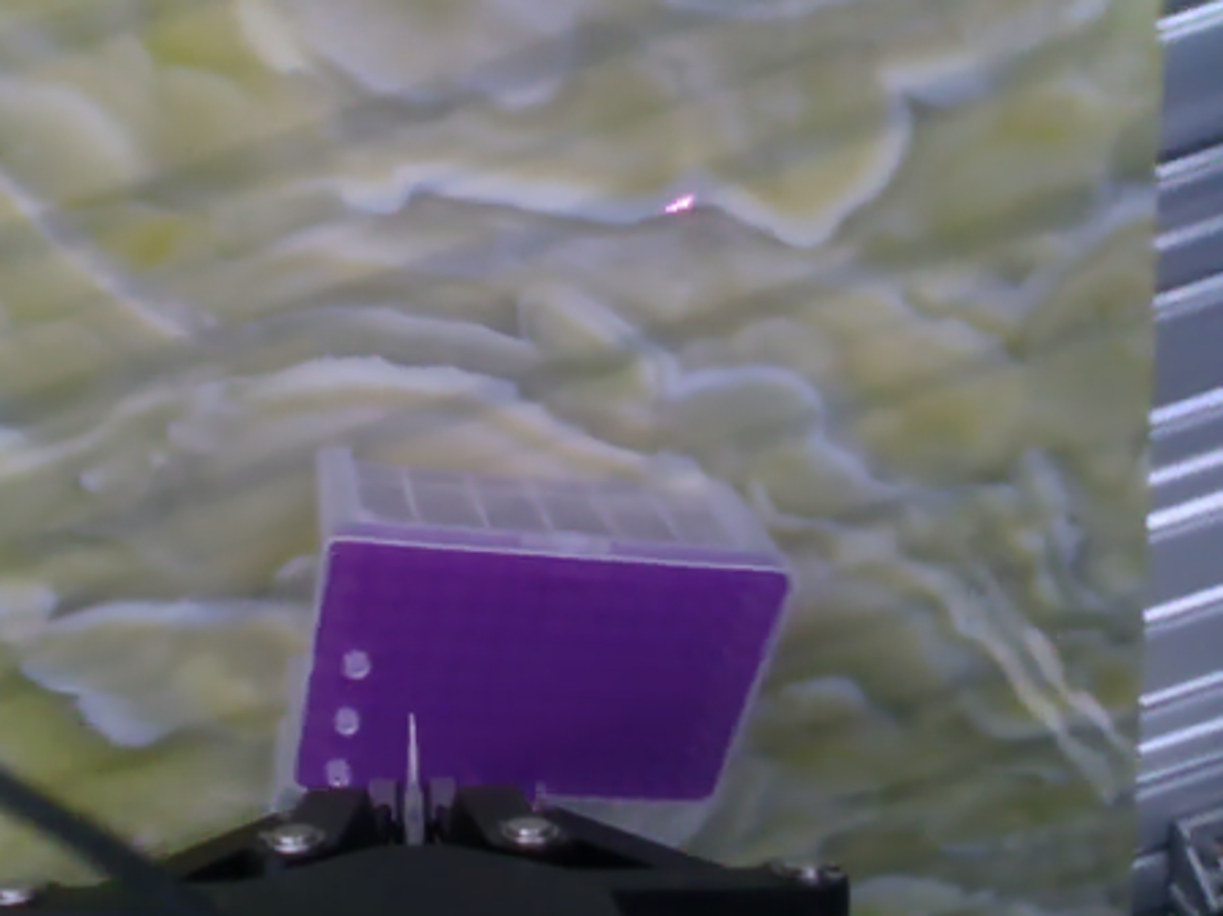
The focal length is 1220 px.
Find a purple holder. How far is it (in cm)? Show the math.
Pixel: (563, 642)
Endpoints: (318, 619), (767, 659)
Apparent size = sqrt((767 - 318)^2 + (659 - 619)^2) = 451 px
Physical size: about 11.9 cm
Depth = focal length * physical size / apparent size = 1220 * 11.9 / 451 = 32.2 cm
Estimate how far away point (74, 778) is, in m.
0.372
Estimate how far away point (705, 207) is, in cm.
30.6
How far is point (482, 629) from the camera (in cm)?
30.7
